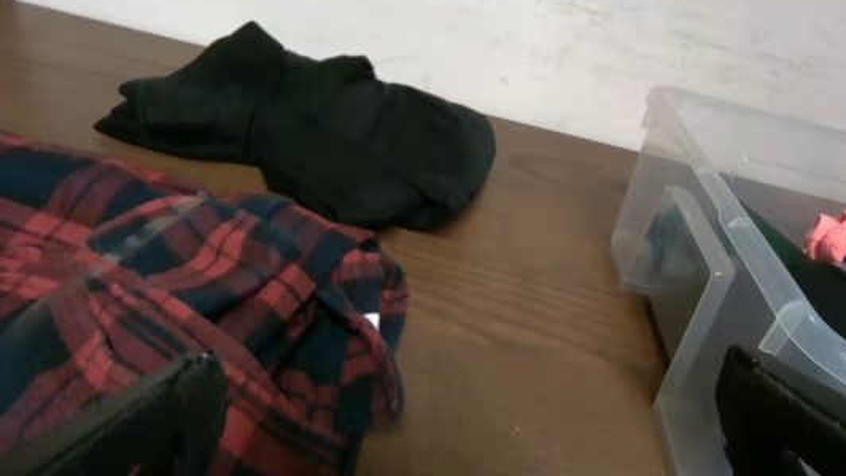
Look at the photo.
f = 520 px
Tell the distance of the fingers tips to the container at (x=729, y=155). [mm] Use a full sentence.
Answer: The distance from the fingertips to the container is 377 mm.
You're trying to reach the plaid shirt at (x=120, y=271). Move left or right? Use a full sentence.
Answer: Measured against the claw, the plaid shirt lies left.
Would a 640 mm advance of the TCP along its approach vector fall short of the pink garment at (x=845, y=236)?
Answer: No.
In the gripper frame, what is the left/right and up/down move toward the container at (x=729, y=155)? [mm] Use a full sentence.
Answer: To line the gripper up with the container at (x=729, y=155) in its own frame, it should move 209 mm right and 80 mm down.
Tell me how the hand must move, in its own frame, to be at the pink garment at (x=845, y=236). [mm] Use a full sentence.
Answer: The TCP reaches the pink garment at (x=845, y=236) after a tool-frame translation of 299 mm right, 135 mm down and 273 mm forward.
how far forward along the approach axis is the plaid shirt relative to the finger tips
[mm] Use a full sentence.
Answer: Looking down the gripper's axis, the fingertips are behind the plaid shirt by 126 mm.
